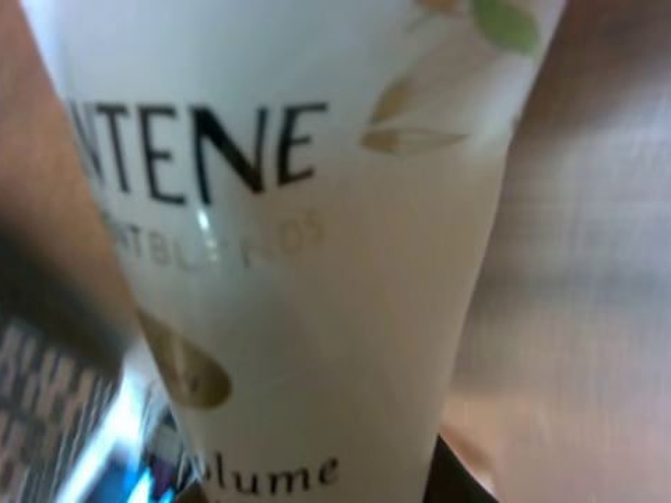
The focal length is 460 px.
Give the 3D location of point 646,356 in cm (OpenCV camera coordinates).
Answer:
(7.3, 2.5, 10.6)

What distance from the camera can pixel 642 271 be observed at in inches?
3.42

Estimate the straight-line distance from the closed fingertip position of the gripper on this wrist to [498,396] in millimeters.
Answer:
88

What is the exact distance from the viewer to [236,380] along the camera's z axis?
0.057 m

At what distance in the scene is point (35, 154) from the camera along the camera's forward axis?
7.36 inches

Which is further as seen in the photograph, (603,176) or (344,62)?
(603,176)

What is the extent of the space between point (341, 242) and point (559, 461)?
0.572ft

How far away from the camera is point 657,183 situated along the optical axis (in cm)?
7.1

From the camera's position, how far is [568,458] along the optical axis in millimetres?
174

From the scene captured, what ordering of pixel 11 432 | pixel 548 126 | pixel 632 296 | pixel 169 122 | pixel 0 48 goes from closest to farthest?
pixel 169 122 → pixel 548 126 → pixel 632 296 → pixel 0 48 → pixel 11 432

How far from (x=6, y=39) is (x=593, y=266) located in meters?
0.164

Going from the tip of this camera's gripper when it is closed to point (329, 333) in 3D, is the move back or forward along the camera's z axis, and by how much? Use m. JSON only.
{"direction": "back", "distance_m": 0.038}

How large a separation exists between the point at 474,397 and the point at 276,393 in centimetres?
13.2

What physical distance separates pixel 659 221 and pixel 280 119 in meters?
0.068

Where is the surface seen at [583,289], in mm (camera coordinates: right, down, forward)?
(54, 8, 98)

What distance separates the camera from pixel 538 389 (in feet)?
0.467

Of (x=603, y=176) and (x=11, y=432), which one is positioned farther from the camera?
(x=11, y=432)

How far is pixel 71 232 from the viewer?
0.828ft

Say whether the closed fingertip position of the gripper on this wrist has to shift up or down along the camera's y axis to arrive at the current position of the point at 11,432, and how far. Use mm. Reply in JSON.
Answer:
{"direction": "down", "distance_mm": 90}

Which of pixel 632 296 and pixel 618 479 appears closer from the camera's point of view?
pixel 632 296

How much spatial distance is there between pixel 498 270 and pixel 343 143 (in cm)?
6.9

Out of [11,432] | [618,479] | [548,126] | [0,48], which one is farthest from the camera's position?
[11,432]

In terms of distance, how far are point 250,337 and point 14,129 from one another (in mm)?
178

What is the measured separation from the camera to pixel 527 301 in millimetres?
110

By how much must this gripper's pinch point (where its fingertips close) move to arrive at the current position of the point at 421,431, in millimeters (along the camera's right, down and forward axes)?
(13, -7, -27)

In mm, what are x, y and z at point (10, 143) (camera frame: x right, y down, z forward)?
(-138, -46, 190)

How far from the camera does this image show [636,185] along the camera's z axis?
0.241 feet
